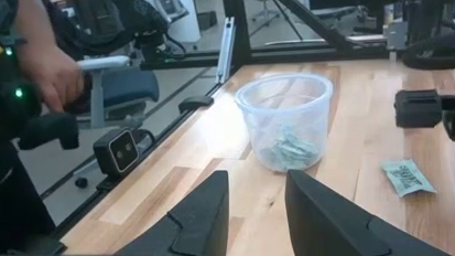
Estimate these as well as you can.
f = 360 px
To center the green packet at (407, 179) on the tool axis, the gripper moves 0.167 metres right and 0.117 metres down.
